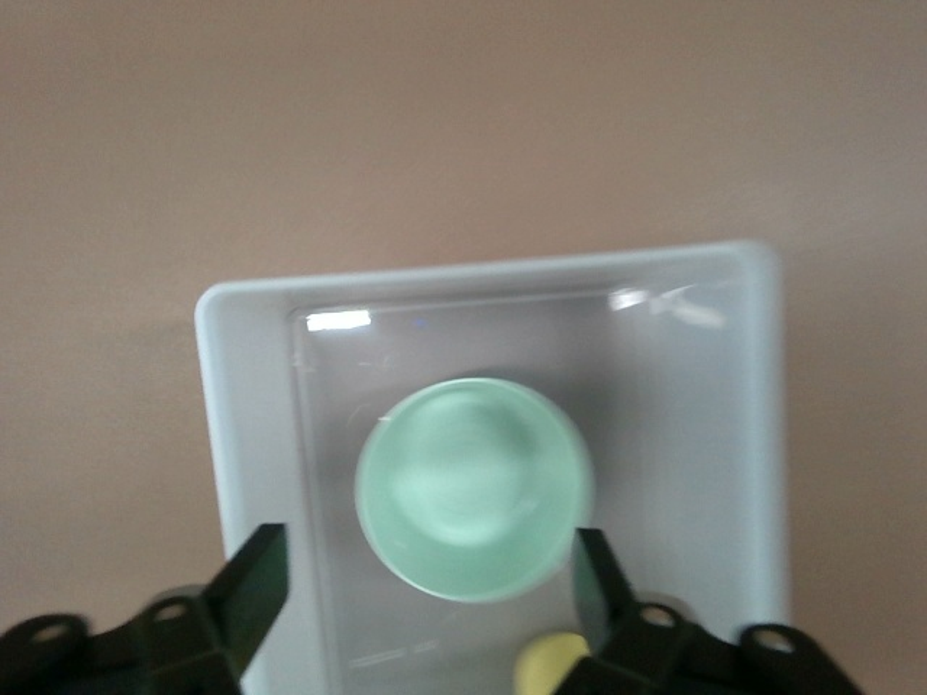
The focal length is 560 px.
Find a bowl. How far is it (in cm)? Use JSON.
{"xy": [471, 485], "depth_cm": 34.9}
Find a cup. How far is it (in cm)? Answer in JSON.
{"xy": [549, 663], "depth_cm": 33.8}
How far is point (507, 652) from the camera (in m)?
0.360
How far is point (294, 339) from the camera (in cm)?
33.4
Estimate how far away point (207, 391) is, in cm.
22.8
